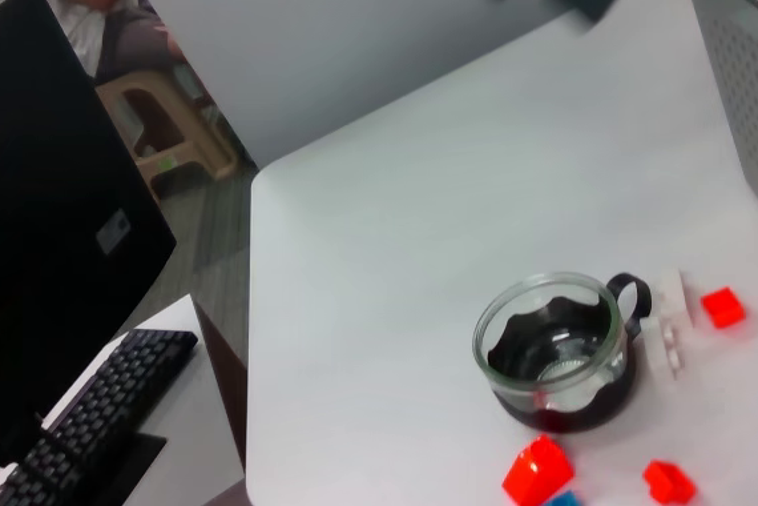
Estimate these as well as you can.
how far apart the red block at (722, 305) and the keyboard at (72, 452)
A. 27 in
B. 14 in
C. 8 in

A. 27 in

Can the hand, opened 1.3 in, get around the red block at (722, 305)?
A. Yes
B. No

A. Yes

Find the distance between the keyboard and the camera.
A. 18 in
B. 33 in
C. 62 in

B. 33 in

